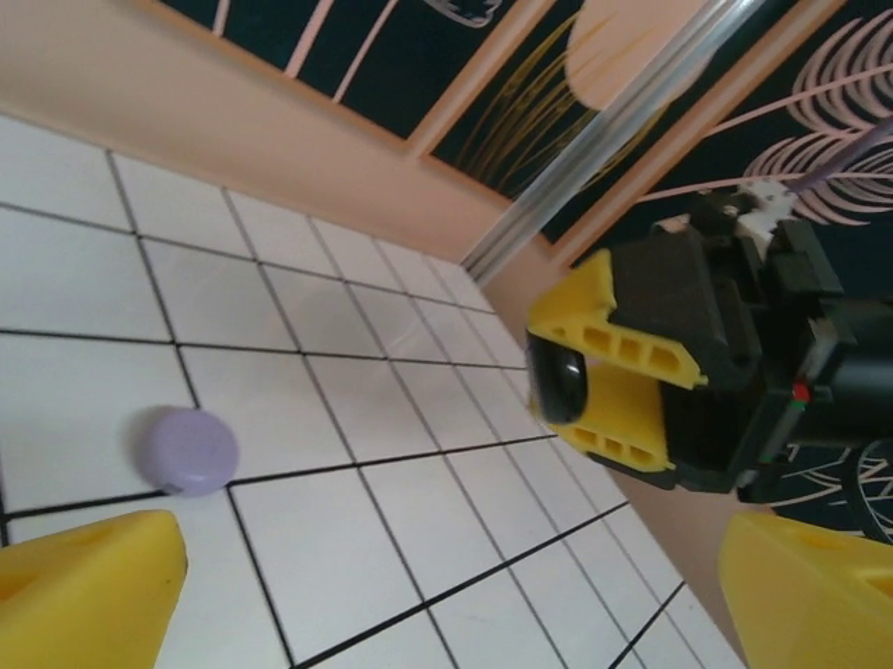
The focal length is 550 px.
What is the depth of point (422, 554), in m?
0.365
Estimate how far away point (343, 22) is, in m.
0.482
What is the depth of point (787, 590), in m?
0.078
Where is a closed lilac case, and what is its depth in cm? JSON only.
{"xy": [184, 450], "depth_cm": 27.4}
